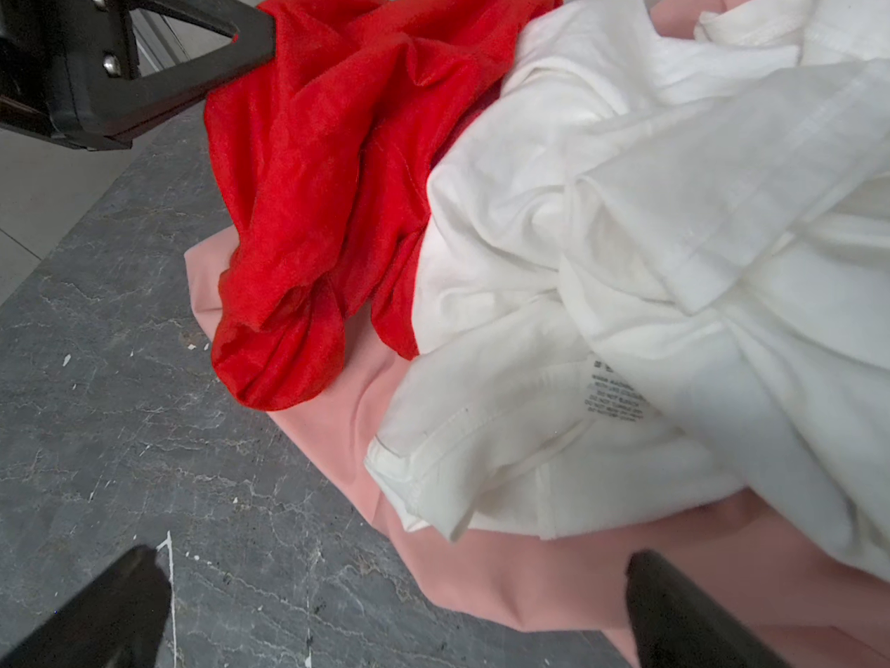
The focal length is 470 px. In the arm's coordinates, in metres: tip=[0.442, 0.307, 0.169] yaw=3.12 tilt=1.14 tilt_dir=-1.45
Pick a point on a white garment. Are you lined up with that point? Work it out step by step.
White garment: pixel (770, 227)
Where the gripper would land if it went straight down: (489, 629)
Offset right in the picture ≈ 0.114 m
Offset up in the picture ≈ 0.087 m
Picture right, in the arm's axes = (cos(yaw), sin(yaw)) = (cos(3.12), sin(3.12)) = (-1.000, 0.022)
Picture up, in the arm's axes = (-sin(yaw), cos(yaw)) = (-0.022, -1.000)
Move = offset right × picture right + offset up × picture up = 0.114 × (-1.000, 0.022) + 0.087 × (-0.022, -1.000) = (-0.116, -0.084) m
Target = tip + move = (0.442, 0.307) + (-0.116, -0.084) = (0.326, 0.223) m
Distance to move = √((-0.116)² + (-0.084)²) = 0.143 m
Lined up (within 0.02 m)? 0.143 ≥ 0.02, so no
